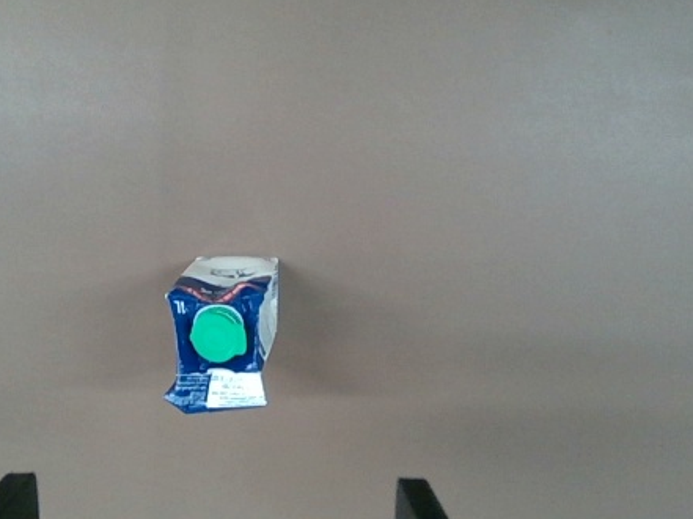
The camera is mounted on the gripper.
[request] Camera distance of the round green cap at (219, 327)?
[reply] approximately 14.3 in
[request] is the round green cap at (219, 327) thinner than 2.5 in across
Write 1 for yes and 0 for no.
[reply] 1
